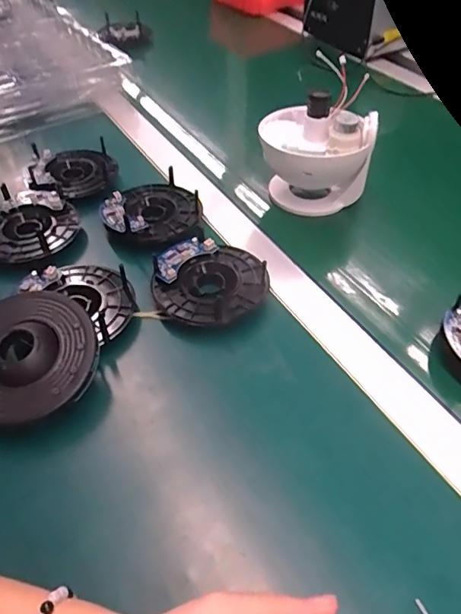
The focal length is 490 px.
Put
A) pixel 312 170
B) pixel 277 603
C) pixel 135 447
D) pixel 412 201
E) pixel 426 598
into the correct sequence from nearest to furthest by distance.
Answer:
pixel 277 603 → pixel 426 598 → pixel 135 447 → pixel 312 170 → pixel 412 201

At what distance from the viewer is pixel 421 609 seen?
10.64 inches

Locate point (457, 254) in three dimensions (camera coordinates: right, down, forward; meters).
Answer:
(0.498, -0.116, 1.078)

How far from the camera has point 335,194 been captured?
1.803ft

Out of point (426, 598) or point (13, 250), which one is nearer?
point (426, 598)

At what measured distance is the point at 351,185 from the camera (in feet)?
1.735

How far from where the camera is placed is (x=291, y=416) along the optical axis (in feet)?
1.203

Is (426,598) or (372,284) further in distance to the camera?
(372,284)

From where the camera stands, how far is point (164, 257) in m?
0.443

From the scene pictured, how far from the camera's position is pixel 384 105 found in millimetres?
882

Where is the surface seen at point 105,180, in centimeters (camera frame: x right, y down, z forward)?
(-14.4, -14.5, 56.4)

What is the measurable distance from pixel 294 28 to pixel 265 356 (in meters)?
0.969

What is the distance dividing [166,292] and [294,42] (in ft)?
3.213

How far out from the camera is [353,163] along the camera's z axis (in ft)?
1.647

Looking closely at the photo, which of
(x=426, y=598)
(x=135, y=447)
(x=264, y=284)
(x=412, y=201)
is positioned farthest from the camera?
(x=412, y=201)

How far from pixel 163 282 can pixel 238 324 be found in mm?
77

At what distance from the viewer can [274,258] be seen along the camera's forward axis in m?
0.617

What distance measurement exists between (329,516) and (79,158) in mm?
479

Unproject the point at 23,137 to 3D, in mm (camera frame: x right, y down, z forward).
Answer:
(-283, -233, 673)

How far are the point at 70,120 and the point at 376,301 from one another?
52.4 cm

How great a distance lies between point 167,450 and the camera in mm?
347

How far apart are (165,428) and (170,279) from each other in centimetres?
13.3

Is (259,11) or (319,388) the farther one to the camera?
(259,11)
